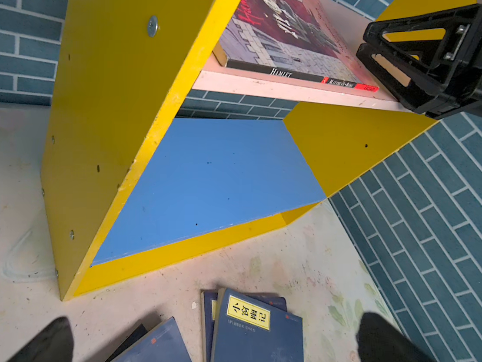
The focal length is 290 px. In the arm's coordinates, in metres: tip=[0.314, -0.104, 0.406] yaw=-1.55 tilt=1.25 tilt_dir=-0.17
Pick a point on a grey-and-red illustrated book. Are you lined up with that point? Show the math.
Grey-and-red illustrated book: pixel (282, 26)
Where the gripper would land if it went straight down: below the image
Error right in the image ≈ 0.046 m
Error up in the image ≈ 0.191 m
Image right, in the arm's axes = (cos(yaw), sin(yaw)) = (cos(-1.55), sin(-1.55)) = (0.021, -1.000)
Image up, in the arm's axes = (-sin(yaw), cos(yaw)) = (1.000, 0.021)
Move = error right × image right + error up × image up = 0.046 × (0.021, -1.000) + 0.191 × (1.000, 0.021) = (0.192, -0.042) m
Goal = tip + move = (0.314, -0.104) + (0.192, -0.042) = (0.506, -0.146) m
Length of the move = √(0.192² + (-0.042)²) = 0.197 m
Lined up (within 0.02 m)? 0.197 ≥ 0.02, so no
